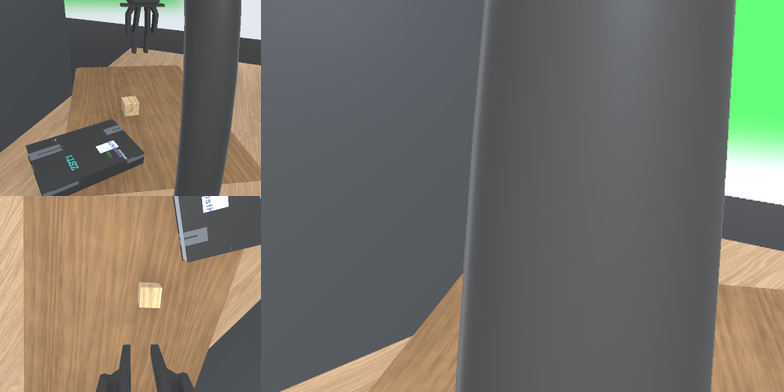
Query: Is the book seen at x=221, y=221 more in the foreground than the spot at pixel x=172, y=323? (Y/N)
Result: Y
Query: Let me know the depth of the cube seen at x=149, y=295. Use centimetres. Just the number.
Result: 27.4
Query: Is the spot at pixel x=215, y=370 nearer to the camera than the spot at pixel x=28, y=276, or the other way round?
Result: spot at pixel x=28, y=276
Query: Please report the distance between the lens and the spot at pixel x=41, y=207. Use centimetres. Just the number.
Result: 26.3
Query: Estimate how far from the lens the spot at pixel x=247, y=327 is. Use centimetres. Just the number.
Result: 69.2
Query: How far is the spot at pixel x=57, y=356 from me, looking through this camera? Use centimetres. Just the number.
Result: 34.2
